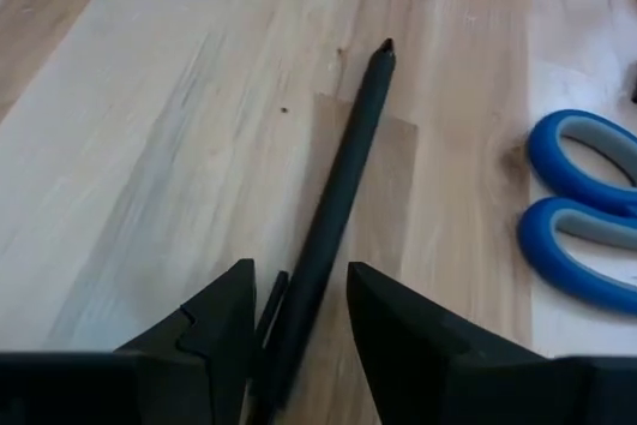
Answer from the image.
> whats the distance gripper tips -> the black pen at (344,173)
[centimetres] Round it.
3 cm, roughly.
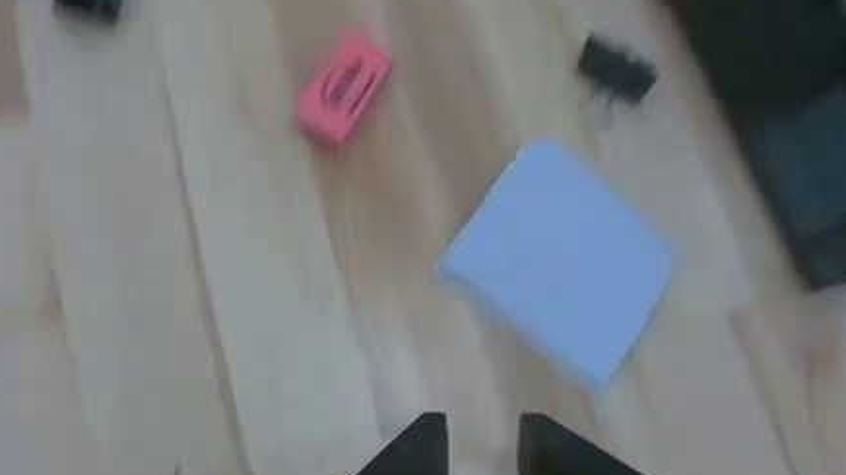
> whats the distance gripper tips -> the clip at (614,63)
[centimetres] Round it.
22 cm, roughly.
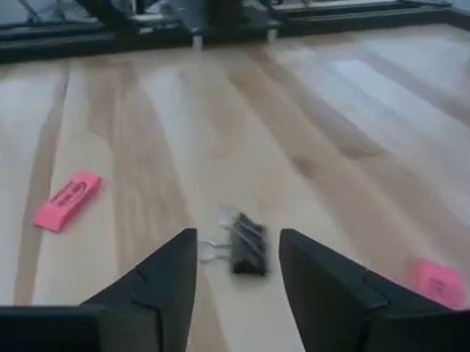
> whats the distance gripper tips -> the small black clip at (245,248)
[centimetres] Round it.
7 cm, roughly.
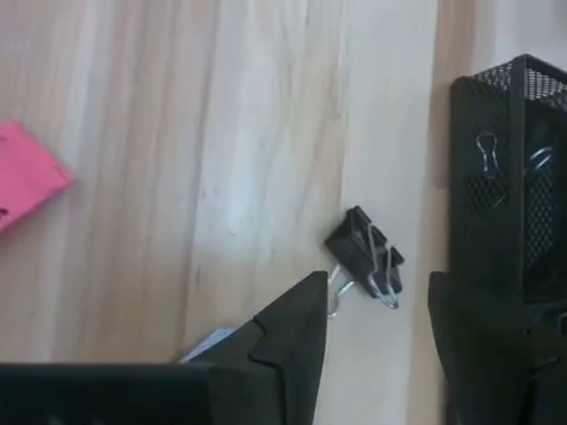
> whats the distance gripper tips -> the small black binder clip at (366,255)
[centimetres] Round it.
4 cm, roughly.
